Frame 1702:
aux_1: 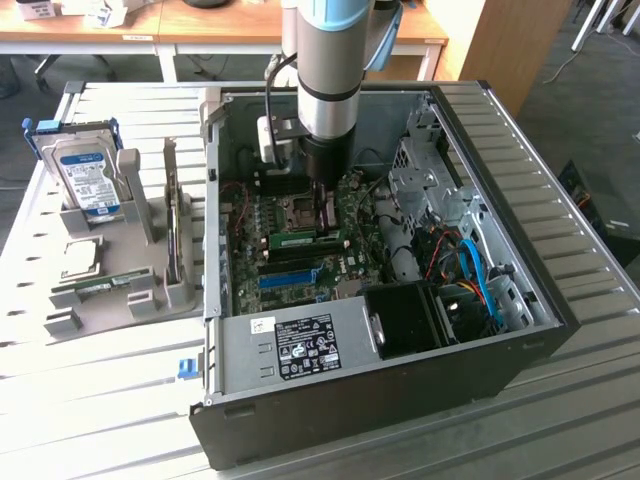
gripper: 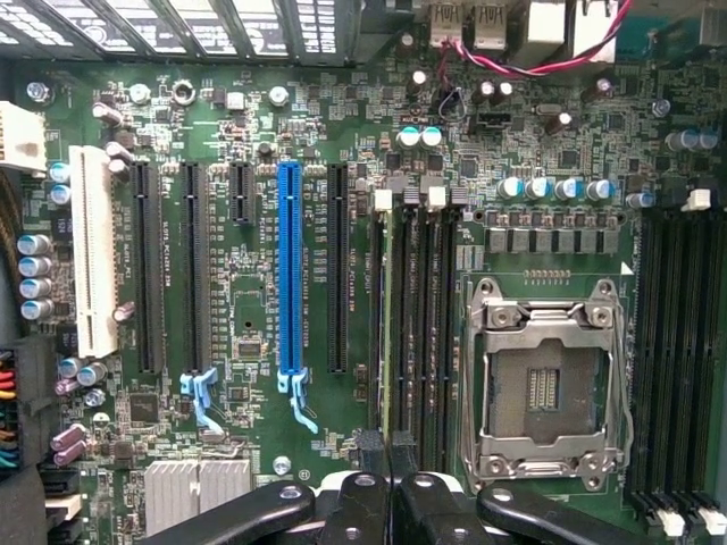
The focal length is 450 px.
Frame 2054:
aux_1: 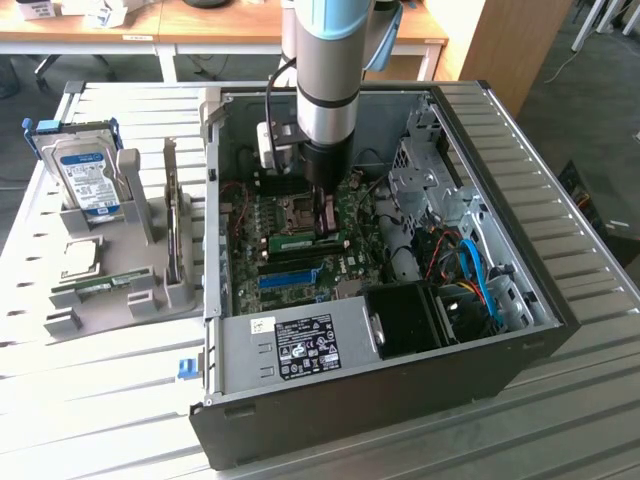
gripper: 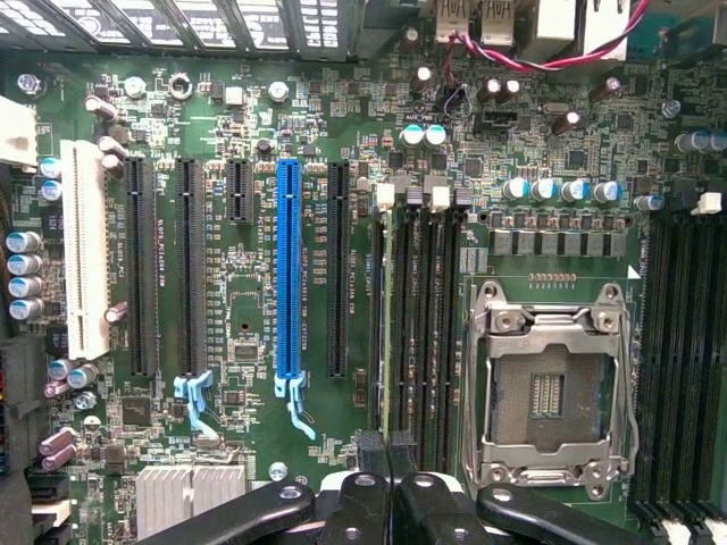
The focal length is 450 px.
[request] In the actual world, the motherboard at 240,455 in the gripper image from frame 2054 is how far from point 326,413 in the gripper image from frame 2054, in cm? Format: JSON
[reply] {"estimate_cm": 4.3}
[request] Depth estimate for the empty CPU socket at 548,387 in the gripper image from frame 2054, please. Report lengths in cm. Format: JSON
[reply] {"estimate_cm": 20.3}
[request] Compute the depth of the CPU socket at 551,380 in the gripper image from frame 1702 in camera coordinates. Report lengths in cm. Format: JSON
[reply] {"estimate_cm": 20.9}
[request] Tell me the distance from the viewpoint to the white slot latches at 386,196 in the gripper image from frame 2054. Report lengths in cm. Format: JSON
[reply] {"estimate_cm": 17.8}
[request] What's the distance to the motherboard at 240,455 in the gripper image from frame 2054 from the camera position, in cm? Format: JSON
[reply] {"estimate_cm": 20.0}
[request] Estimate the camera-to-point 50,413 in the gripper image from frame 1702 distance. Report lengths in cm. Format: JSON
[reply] {"estimate_cm": 19.2}
